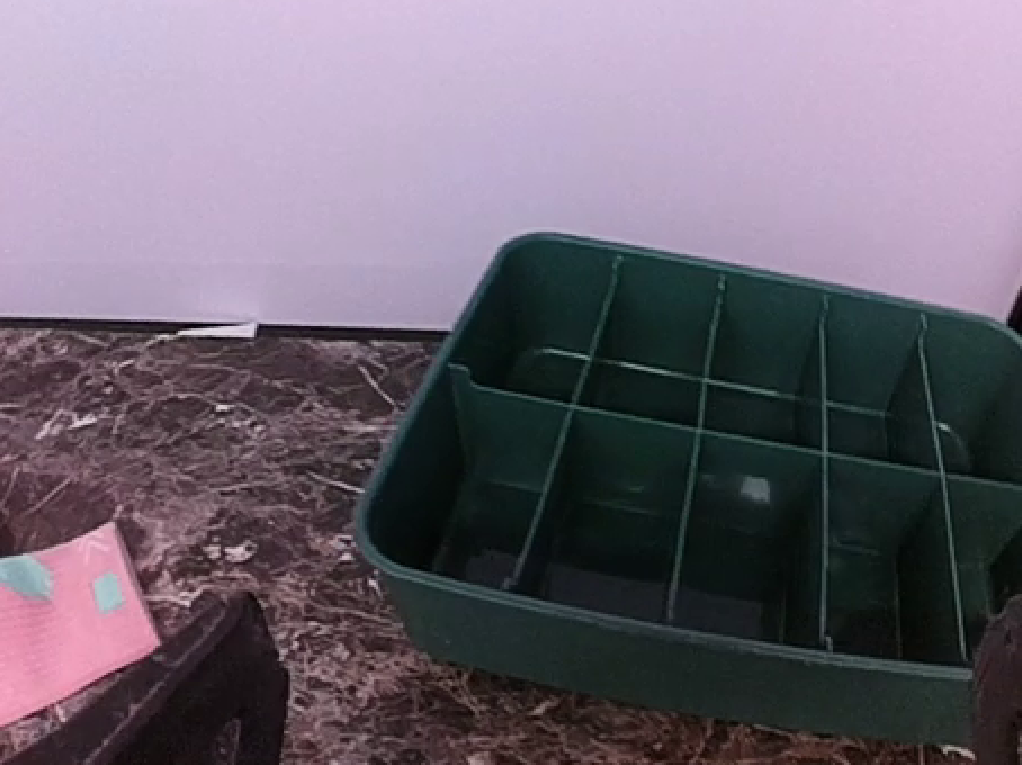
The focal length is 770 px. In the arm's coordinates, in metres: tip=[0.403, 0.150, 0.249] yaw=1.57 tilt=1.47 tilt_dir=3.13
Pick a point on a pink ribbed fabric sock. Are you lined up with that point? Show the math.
Pink ribbed fabric sock: at (16, 633)
Where the gripper would land if lowered vertically: below the picture
Error right in the picture ≈ -0.263 m
Error up in the picture ≈ 0.079 m
Picture right, in the arm's axes = (cos(yaw), sin(yaw)) = (cos(1.57), sin(1.57)) = (0.001, 1.000)
Picture up, in the arm's axes = (-sin(yaw), cos(yaw)) = (-1.000, 0.001)
Move = error right × picture right + error up × picture up = -0.263 × (0.001, 1.000) + 0.079 × (-1.000, 0.001) = (-0.079, -0.263) m
Goal = tip + move = (0.403, 0.150) + (-0.079, -0.263) = (0.324, -0.113) m
Distance to move = √((-0.079)² + (-0.263)²) = 0.275 m
Lined up (within 0.02 m)? 0.275 ≥ 0.02, so no
